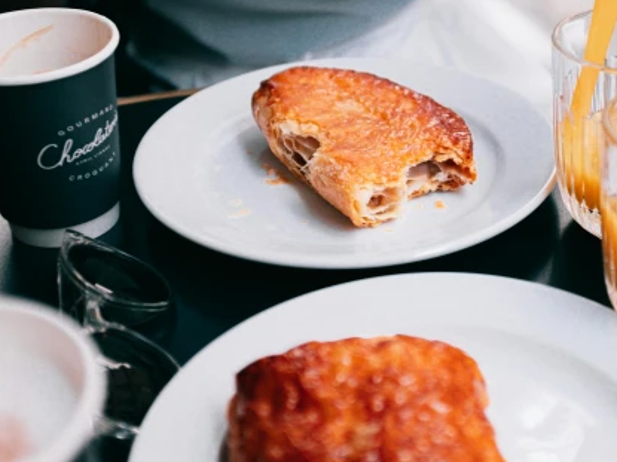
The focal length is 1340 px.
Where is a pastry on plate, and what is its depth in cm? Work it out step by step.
Pixel: (362, 138)
Opposite edges: (252, 103), (475, 177)
Apparent size = √((475 - 252)² + (177 - 103)²) = 235 px
Actual size ≈ 10.1 cm
Distance from the camera = focal length · actual size / apparent size = 1340 · 10.1 / 235 = 57.6 cm
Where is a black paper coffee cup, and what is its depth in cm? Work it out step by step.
Pixel: (40, 118)
Opposite edges: (14, 14), (70, 228)
Apparent size = √((70 - 14)² + (228 - 14)²) = 221 px
Actual size ≈ 8.8 cm
Distance from the camera = focal length · actual size / apparent size = 1340 · 8.8 / 221 = 53.4 cm
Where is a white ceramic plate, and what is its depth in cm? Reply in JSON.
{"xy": [544, 416], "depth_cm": 45.5}
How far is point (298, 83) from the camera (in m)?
0.605
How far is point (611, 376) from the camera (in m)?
0.462
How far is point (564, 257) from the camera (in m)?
0.545
